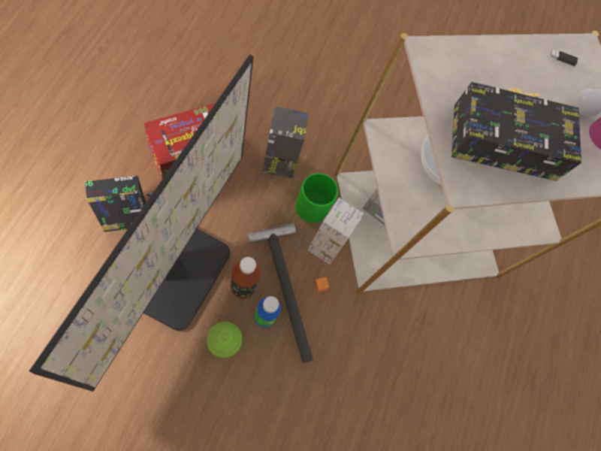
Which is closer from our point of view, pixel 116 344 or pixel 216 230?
pixel 116 344

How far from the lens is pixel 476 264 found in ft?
4.17

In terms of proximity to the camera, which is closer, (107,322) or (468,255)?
(107,322)

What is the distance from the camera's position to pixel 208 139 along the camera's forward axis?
2.807ft

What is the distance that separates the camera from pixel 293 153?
1173mm

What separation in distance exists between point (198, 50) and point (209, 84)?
108 mm

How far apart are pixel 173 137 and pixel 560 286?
3.275 ft

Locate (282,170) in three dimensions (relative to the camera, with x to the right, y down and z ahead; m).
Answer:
(-0.044, -0.132, 1.252)

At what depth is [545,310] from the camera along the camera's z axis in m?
1.27

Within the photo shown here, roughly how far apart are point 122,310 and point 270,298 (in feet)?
0.94

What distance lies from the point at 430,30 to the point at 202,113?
2.474 feet

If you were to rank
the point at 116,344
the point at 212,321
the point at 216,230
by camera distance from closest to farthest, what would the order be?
the point at 116,344 → the point at 212,321 → the point at 216,230

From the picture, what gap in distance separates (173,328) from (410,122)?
2.157 feet

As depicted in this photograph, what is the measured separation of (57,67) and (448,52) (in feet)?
3.14

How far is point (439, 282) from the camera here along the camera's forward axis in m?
1.25

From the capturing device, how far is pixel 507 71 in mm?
853

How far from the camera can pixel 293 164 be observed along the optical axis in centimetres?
122.1

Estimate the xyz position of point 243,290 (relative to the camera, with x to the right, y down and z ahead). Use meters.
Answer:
(-0.118, 0.135, 1.088)

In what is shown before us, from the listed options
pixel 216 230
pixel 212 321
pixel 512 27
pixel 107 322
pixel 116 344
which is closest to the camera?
pixel 107 322

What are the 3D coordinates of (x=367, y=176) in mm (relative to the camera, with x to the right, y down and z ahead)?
(169, -123, 1313)

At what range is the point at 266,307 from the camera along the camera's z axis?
3.375 ft

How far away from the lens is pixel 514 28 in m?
1.58

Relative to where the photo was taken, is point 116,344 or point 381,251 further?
point 381,251
